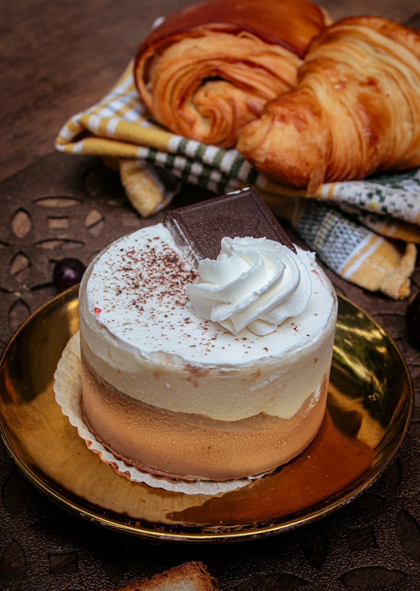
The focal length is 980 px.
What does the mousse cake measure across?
Around 7.7 centimetres across.
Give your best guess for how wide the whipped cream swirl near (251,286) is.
About 3.7 centimetres, judging by the image.
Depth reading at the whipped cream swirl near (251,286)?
The camera is 29.4 centimetres from the whipped cream swirl near (251,286).
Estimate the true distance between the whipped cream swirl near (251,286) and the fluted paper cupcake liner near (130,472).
That's roughly 7.0 centimetres.
